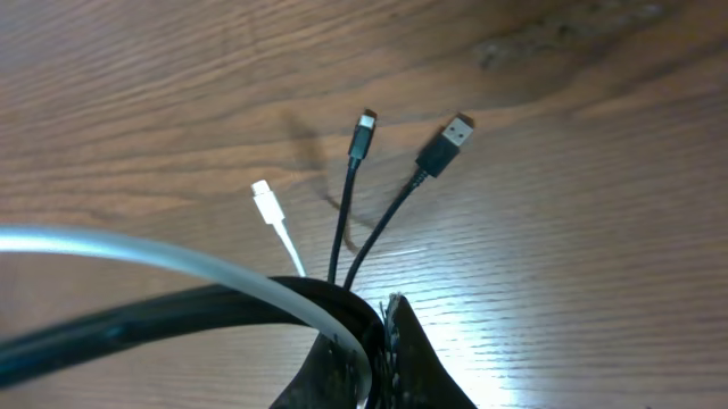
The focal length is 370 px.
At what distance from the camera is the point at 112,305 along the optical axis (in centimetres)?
30.2

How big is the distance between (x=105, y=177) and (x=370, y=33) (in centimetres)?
23.1

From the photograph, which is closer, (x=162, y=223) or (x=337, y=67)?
(x=337, y=67)

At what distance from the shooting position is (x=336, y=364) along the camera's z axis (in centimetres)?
6.5

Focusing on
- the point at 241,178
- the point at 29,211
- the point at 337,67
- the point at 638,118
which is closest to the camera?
the point at 638,118

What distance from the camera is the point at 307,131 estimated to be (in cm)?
23.3

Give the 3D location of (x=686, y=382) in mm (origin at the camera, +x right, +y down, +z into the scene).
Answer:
(169, 94, 191)

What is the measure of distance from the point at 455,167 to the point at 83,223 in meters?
0.296

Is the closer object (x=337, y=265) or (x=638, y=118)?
(x=638, y=118)

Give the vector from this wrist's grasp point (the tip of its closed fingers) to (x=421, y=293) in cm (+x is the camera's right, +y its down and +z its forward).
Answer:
(3.7, 2.1, 13.0)

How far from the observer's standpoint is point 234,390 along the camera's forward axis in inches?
10.91

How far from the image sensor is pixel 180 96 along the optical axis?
10.09 inches

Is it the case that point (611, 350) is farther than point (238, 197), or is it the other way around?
point (238, 197)

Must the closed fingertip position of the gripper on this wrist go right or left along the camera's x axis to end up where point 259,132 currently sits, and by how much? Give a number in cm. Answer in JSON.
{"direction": "left", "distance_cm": 6.6}

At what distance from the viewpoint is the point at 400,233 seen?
22.4 centimetres

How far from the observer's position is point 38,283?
1.065ft

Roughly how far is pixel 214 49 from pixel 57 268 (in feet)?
0.785

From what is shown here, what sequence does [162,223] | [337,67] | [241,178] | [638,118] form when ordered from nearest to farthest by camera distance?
[638,118], [337,67], [241,178], [162,223]

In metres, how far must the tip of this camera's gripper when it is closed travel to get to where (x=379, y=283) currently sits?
0.139

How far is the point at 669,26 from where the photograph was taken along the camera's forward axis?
6.82 inches

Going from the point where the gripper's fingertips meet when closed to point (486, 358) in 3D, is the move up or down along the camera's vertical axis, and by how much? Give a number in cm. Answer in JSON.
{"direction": "down", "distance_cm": 5.8}

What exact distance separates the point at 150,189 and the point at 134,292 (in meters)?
0.088

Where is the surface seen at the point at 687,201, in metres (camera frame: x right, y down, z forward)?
(0.161, 0.000, 0.180)

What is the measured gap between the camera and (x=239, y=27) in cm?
23.7

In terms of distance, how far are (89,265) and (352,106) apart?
25.9 centimetres

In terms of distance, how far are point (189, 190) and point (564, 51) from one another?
0.250m

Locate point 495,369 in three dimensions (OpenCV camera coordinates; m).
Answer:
(0.080, 0.100, 0.218)
